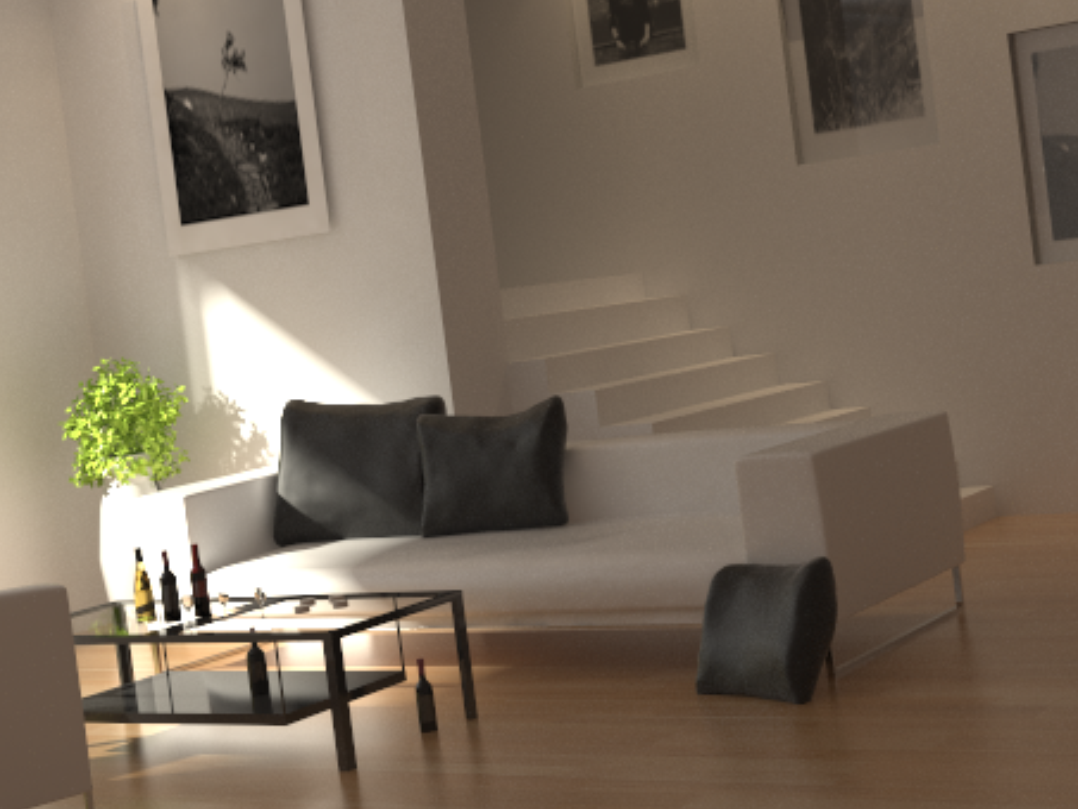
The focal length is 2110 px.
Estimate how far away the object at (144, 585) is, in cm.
713.9
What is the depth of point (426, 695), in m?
6.817
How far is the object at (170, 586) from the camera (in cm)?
708.0
